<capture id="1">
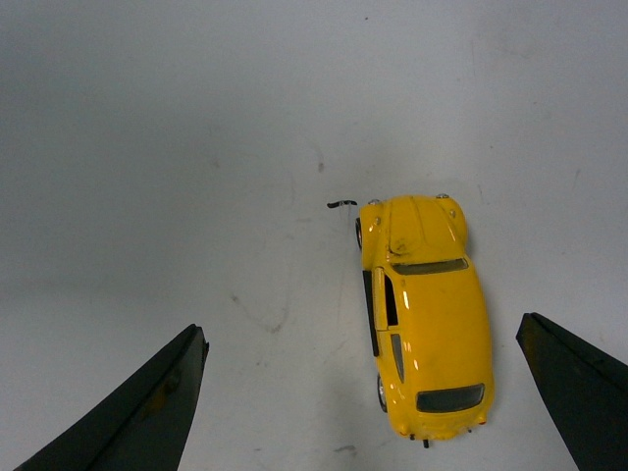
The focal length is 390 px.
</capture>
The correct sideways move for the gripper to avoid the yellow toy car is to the left.
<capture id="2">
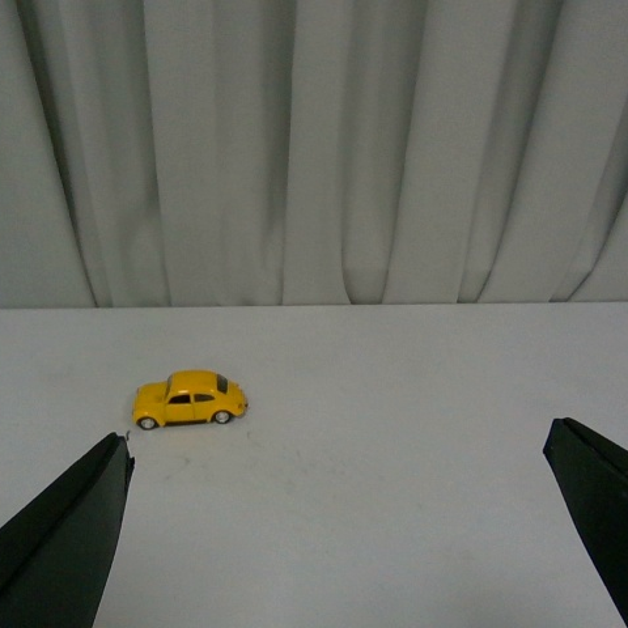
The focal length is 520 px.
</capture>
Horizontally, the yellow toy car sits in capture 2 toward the left.
